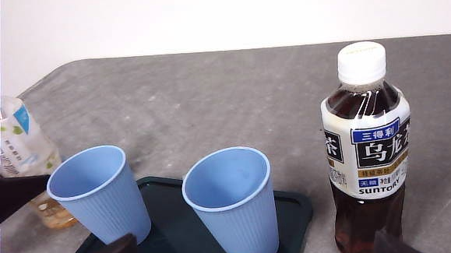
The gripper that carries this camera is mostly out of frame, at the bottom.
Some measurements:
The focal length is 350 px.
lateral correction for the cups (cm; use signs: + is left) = +15.5
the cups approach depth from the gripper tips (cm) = 20.6
